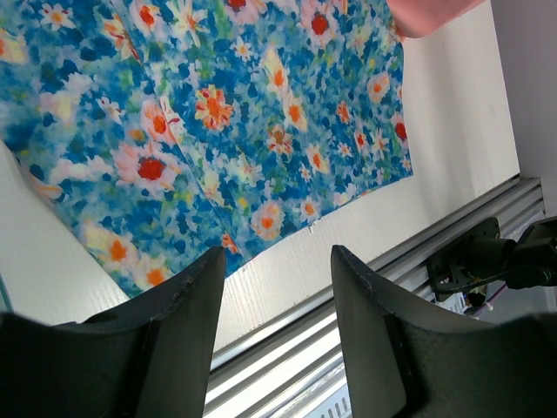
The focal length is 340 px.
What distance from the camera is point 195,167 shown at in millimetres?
305

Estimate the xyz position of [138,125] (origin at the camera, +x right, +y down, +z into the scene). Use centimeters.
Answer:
(-11.6, -7.0, 27.6)

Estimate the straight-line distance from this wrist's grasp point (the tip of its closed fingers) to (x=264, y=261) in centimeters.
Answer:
20.5

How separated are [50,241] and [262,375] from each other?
0.759 feet

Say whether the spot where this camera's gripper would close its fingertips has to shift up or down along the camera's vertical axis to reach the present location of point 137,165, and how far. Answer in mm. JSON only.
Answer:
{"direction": "up", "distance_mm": 56}

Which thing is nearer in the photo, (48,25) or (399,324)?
(399,324)

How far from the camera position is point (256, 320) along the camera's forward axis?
1.133ft

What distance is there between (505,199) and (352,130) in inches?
15.52

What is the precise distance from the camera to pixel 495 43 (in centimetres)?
61.0

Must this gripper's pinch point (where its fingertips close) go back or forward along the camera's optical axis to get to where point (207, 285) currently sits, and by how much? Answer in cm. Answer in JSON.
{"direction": "back", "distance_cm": 3.5}

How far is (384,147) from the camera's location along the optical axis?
44.5cm

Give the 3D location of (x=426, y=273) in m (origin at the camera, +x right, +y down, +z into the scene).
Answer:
(0.210, 0.090, 0.493)

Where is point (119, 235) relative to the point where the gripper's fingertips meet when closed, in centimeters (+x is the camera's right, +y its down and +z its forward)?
(-12.9, 0.1, 12.4)

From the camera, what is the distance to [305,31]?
351 mm

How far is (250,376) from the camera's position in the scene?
338 millimetres

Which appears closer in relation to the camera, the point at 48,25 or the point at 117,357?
the point at 117,357

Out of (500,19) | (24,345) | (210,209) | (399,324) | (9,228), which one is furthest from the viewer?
(500,19)

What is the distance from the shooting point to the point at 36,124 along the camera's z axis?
0.239m

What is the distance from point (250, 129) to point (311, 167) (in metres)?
0.082

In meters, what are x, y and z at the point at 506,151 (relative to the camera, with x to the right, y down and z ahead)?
(0.422, -0.114, 0.630)

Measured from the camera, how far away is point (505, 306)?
2.006ft

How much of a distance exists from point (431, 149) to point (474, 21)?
0.862 ft

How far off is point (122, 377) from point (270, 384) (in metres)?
0.329

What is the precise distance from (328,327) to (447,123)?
367 millimetres

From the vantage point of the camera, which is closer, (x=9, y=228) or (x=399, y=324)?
(x=399, y=324)

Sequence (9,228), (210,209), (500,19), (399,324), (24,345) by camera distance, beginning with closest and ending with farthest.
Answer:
(24,345)
(399,324)
(9,228)
(210,209)
(500,19)

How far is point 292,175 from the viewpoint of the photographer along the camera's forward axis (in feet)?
1.170
